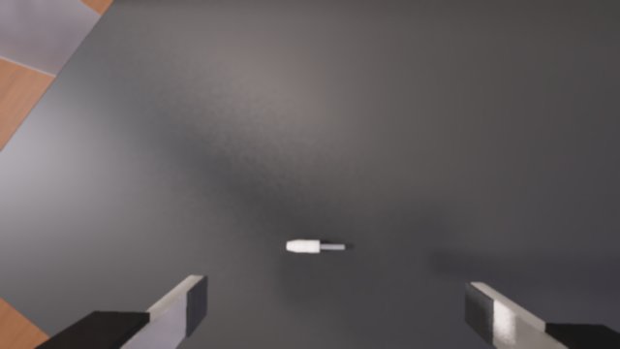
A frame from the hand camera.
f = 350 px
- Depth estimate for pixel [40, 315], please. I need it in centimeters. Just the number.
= 25.7
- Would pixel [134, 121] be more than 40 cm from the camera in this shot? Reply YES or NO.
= NO
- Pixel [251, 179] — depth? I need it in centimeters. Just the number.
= 25.0
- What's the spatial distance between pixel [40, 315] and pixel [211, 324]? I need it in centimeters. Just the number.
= 12.6
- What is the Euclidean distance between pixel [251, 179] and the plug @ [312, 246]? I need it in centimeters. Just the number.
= 6.3
